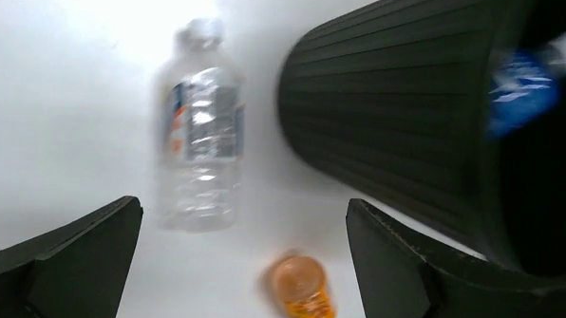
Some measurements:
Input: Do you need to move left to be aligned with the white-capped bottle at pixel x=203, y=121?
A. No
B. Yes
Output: B. Yes
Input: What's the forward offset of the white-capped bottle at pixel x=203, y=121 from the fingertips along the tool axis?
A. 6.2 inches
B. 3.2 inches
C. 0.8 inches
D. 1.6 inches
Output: A. 6.2 inches
